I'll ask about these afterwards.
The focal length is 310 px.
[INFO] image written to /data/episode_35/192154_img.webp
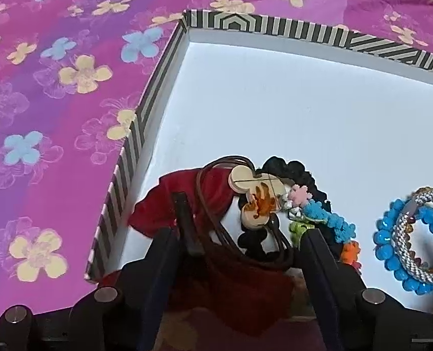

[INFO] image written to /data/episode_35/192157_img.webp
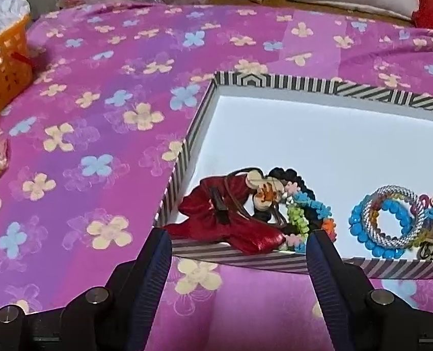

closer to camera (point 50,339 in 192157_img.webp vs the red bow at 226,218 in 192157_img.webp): point 50,339 in 192157_img.webp
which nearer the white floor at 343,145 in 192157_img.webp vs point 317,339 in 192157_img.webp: point 317,339 in 192157_img.webp
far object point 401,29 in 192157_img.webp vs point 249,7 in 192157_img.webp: point 249,7 in 192157_img.webp
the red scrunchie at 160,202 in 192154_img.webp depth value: 169 mm
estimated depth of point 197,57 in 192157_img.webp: 471 mm
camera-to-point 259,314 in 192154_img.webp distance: 118 mm
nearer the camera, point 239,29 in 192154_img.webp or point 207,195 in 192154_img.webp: point 207,195 in 192154_img.webp
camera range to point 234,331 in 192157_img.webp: 203 mm
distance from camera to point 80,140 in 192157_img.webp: 348 mm
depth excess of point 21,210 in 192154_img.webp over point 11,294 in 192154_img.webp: 30 mm
